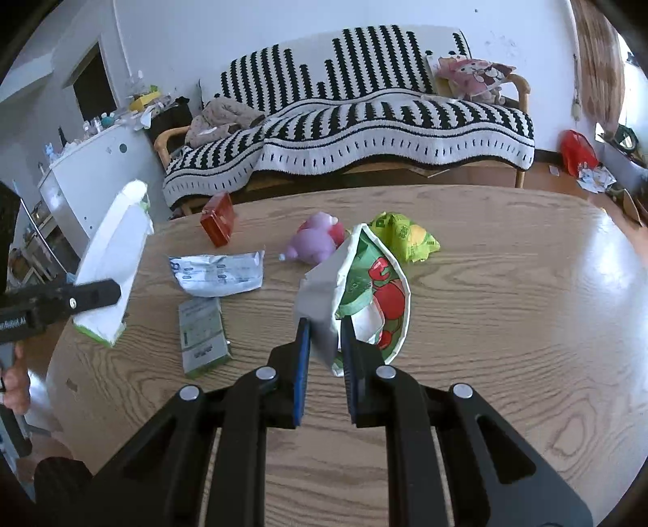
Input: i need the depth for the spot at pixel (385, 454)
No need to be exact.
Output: about 14 centimeters
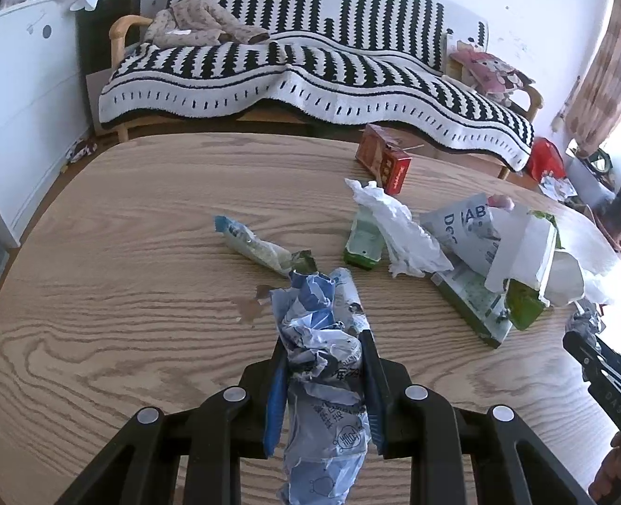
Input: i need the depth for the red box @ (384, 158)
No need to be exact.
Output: about 33 centimeters
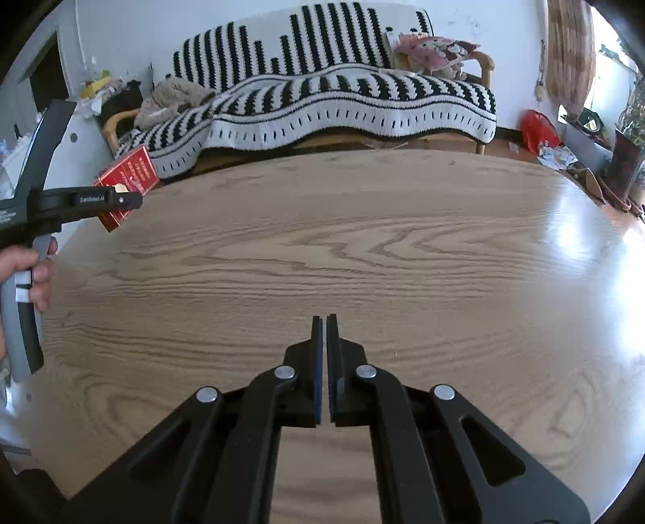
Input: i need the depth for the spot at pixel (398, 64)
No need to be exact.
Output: about 88 centimeters
